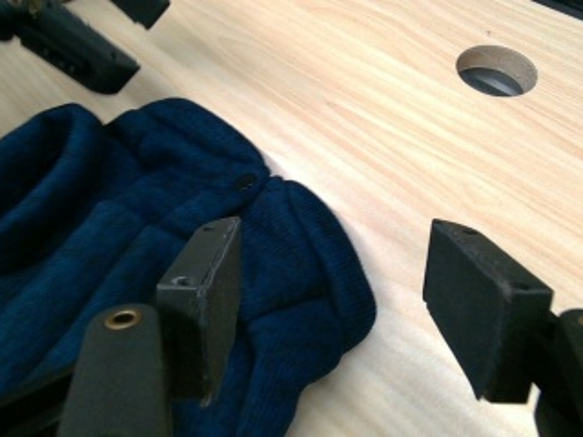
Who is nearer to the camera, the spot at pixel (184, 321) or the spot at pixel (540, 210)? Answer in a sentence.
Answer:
Measured from the camera, the closer of the spot at pixel (184, 321) and the spot at pixel (540, 210) is the spot at pixel (184, 321).
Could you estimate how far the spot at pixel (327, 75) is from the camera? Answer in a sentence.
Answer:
The camera sees the spot at pixel (327, 75) at a depth of 0.255m.
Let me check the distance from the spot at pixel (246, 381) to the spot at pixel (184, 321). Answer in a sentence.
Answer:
In the real scene, the spot at pixel (246, 381) and the spot at pixel (184, 321) are separated by 0.086m, point to point.
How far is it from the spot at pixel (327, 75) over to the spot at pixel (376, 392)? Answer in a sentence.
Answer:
distance from the spot at pixel (327, 75) to the spot at pixel (376, 392) is roughly 0.189m
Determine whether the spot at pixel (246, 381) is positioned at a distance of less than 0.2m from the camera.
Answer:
Yes.
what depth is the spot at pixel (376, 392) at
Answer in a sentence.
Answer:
From the lens, the spot at pixel (376, 392) is about 0.161m away.
